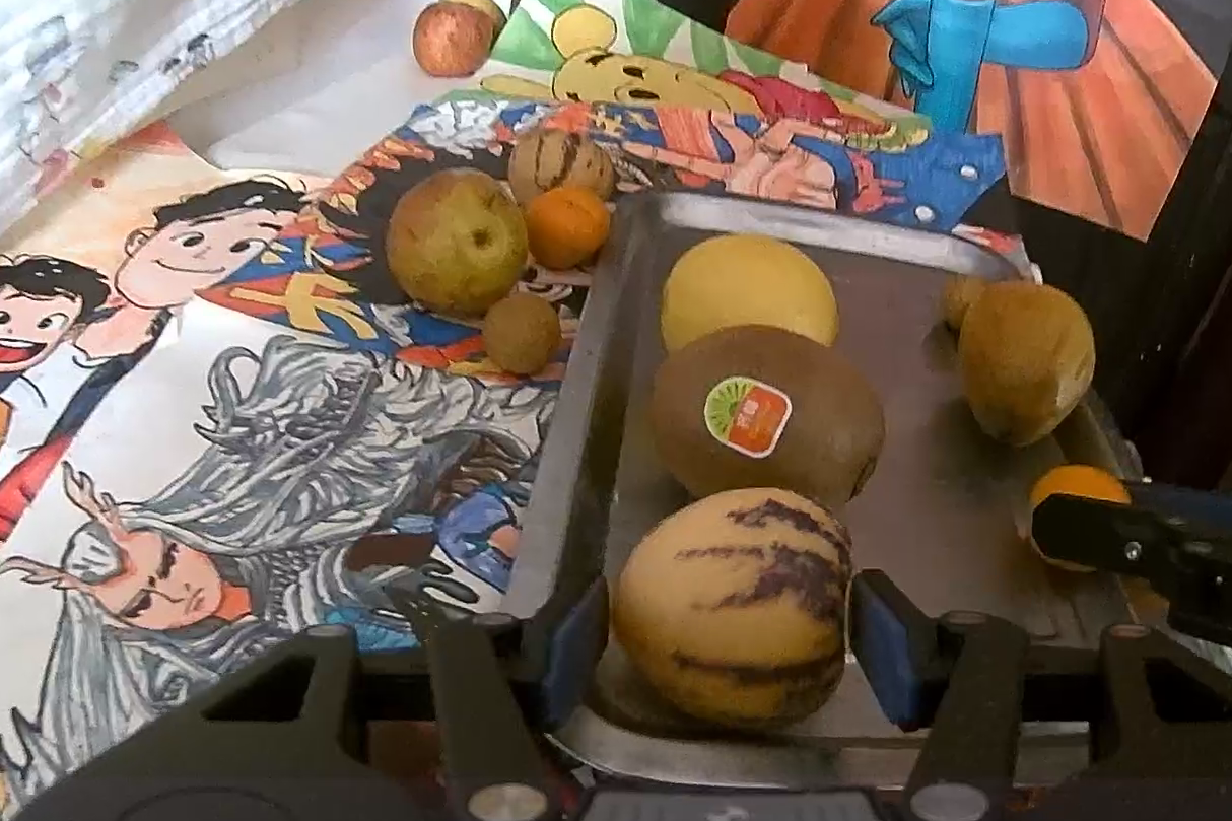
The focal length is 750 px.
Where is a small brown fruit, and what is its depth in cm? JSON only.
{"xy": [522, 324], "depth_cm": 24.0}
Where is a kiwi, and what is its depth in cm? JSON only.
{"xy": [748, 406], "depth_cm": 18.9}
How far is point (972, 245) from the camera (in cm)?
38.1
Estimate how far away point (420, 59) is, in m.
0.49
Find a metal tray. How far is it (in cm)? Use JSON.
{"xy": [945, 497], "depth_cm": 24.3}
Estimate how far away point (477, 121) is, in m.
0.42
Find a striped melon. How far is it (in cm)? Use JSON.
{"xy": [731, 598], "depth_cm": 13.7}
